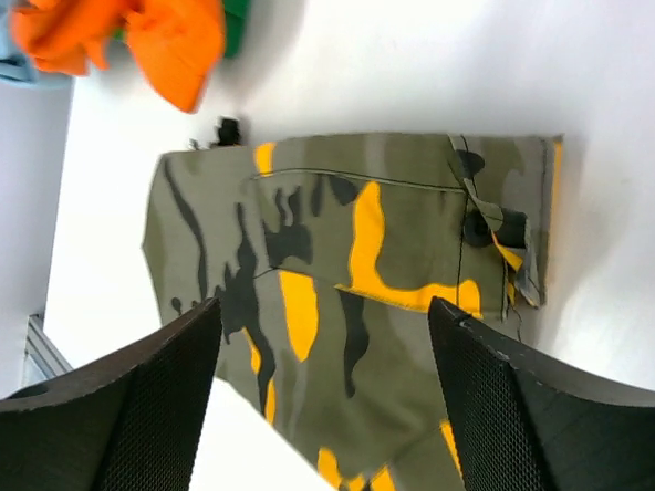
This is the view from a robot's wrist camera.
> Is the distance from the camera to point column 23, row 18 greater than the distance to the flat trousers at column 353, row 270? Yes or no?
Yes
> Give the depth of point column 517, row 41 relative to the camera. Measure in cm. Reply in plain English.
26.3 cm from the camera.
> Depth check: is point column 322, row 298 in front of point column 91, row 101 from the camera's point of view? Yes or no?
Yes
